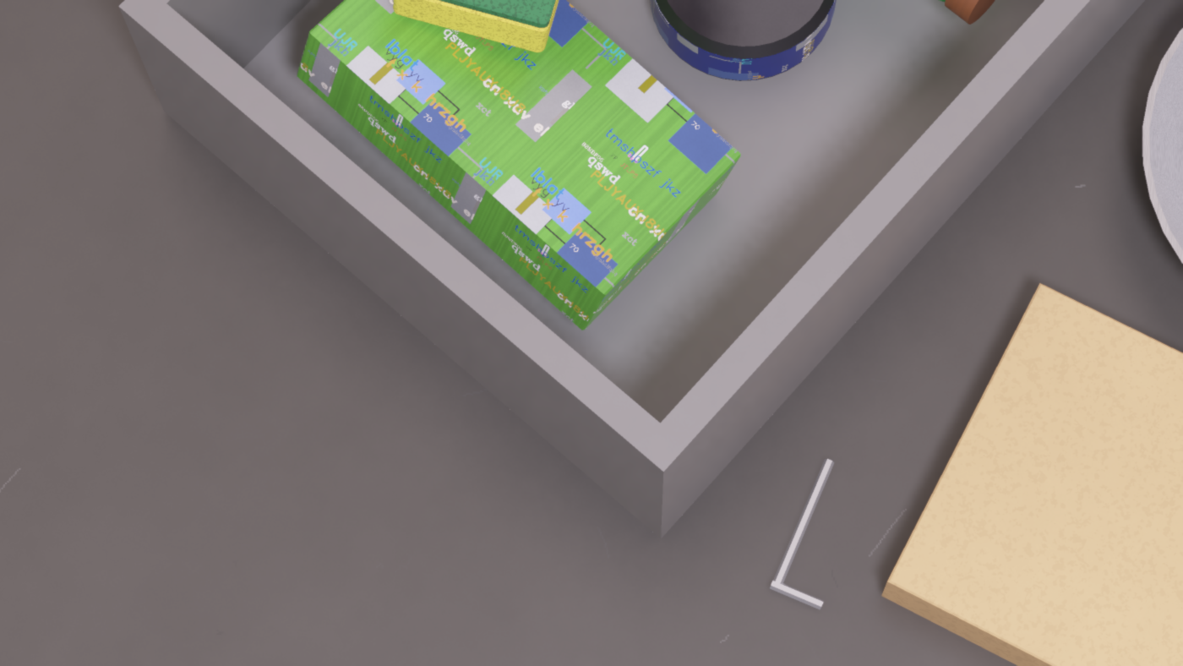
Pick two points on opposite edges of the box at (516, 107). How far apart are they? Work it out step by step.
Real span ≈ 10.3 cm
Edge pixels: (435, 199), (592, 23)
Span in the image = √((592 - 435)² + (199 - 23)²) = 236 px
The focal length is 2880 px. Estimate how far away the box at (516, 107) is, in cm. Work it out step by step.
Depth = focal length · real span / span in the image = 2880 · 10.3 / 236 = 125.7 cm
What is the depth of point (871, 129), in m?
1.30
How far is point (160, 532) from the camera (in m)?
1.25
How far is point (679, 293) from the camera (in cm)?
127.8
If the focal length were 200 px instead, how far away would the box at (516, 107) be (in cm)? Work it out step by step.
Depth = focal length · real span / span in the image = 200 · 10.3 / 236 = 8.7 cm
